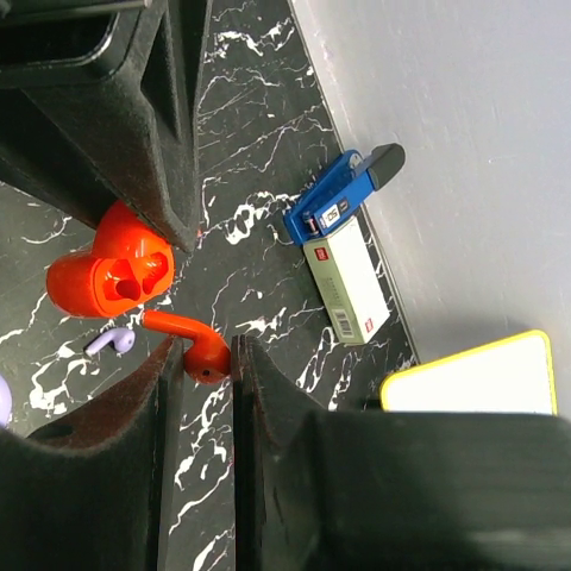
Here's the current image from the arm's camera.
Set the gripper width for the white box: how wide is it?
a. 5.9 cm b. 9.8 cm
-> a.
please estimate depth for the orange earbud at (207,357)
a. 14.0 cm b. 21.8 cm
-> a.
